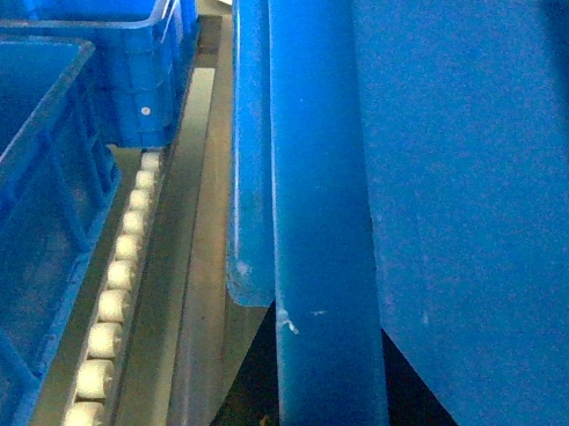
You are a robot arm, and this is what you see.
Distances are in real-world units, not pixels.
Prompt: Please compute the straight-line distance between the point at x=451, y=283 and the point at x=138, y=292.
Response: 32.0 cm

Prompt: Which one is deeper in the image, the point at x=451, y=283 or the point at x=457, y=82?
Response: the point at x=457, y=82

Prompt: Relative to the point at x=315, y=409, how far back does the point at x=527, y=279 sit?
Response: 17.7 cm

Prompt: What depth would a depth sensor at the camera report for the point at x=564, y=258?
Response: 24.6 cm

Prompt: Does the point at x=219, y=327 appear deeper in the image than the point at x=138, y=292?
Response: no

